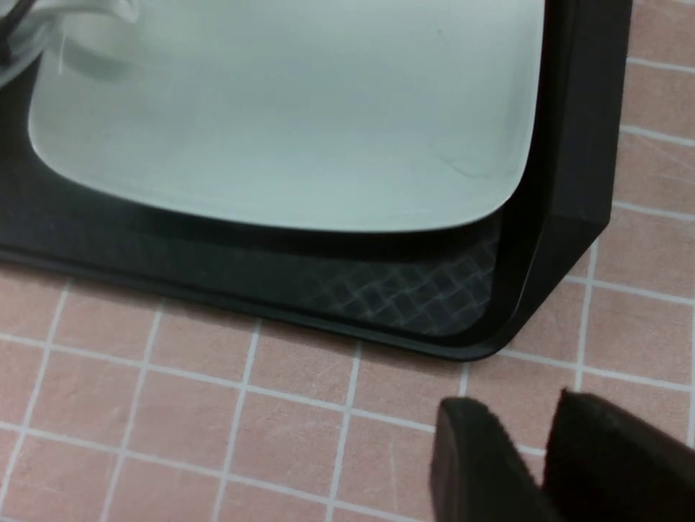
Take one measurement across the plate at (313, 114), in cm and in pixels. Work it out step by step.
Physical size ≈ 24.6 cm
Edges: (29, 116), (533, 116)
Apparent size = 533 − 29 = 504 px
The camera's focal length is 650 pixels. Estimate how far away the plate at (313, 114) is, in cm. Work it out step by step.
Distance from the camera = focal length × physical size ÷ apparent size = 650 × 24.6 ÷ 504 = 31.7 cm
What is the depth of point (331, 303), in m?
0.317
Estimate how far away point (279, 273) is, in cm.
32.2
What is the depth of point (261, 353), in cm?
31.5
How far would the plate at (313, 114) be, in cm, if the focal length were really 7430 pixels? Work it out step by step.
Distance from the camera = focal length × physical size ÷ apparent size = 7430 × 24.6 ÷ 504 = 362.7 cm
